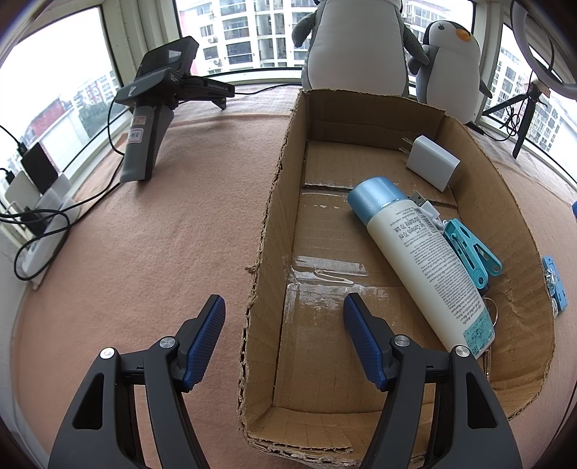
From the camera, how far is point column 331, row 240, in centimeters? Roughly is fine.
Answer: 16 cm
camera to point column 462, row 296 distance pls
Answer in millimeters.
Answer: 96 mm
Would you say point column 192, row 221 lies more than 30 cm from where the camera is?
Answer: nope
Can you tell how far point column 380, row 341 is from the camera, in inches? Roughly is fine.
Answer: 3 in
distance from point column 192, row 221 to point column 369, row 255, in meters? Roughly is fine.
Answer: 0.14 m
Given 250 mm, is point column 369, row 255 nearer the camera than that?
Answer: yep
